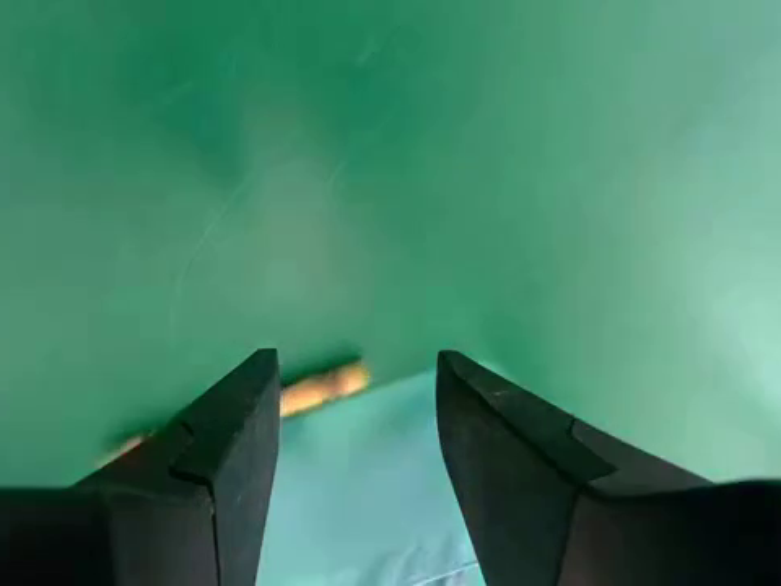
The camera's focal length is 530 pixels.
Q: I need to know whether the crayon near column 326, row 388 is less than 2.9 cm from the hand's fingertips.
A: no
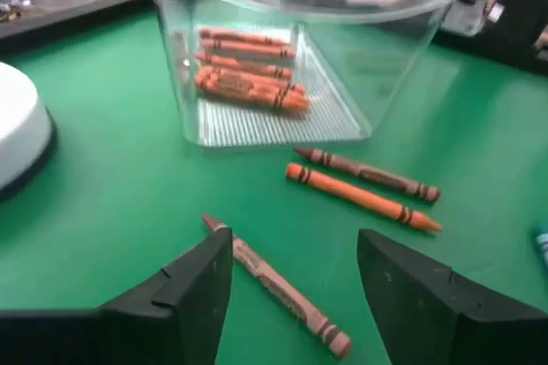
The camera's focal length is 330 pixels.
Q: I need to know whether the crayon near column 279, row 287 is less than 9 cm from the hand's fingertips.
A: yes
